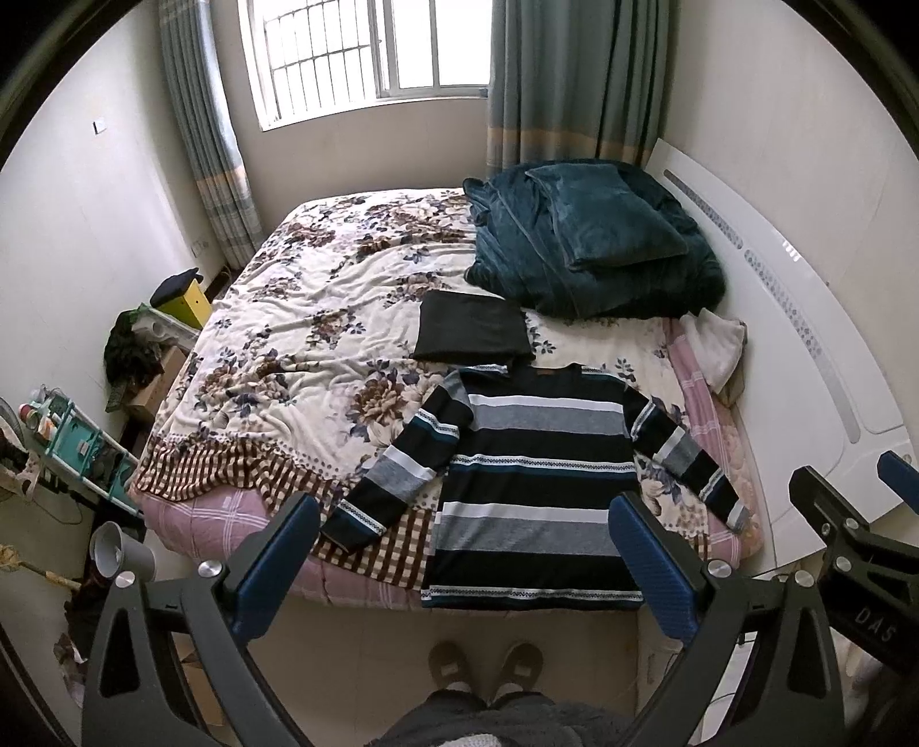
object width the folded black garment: 311 millimeters
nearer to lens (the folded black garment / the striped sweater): the striped sweater
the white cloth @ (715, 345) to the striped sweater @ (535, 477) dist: 705 millimeters
